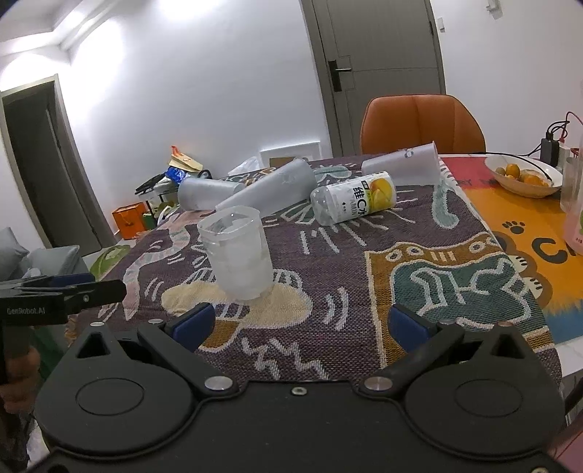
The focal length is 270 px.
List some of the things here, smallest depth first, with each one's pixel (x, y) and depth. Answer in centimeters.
1. clear plastic cup: [233, 239], 26.1 cm
2. patterned tablecloth: [324, 316], 27.5 cm
3. plastic bottle: [339, 202], 39.3 cm
4. orange fruit: [513, 170], 43.1 cm
5. clear plastic cup: [419, 165], 44.0 cm
6. clear plastic cup: [293, 183], 48.2 cm
7. clear plastic cup: [194, 193], 56.8 cm
8. brown leather chair: [390, 124], 85.6 cm
9. gray door: [372, 49], 142.7 cm
10. orange box: [128, 219], 230.1 cm

